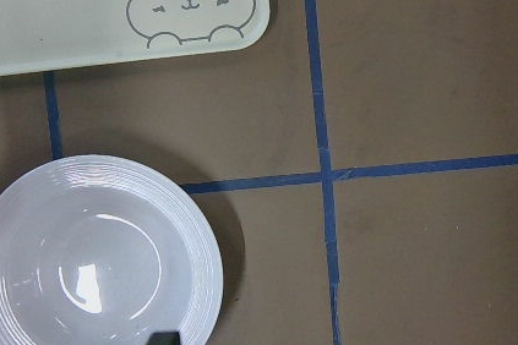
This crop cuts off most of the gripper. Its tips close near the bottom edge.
[request] Exercise: find the lateral displacement from the fingertips to the plate at (96, 257). In cm, please. Format: JSON Use signs: + is right.
[reply] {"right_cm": -21.1}
[request] How far from the camera would you say the plate at (96, 257) is, in cm? Format: JSON
[reply] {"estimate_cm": 52.9}
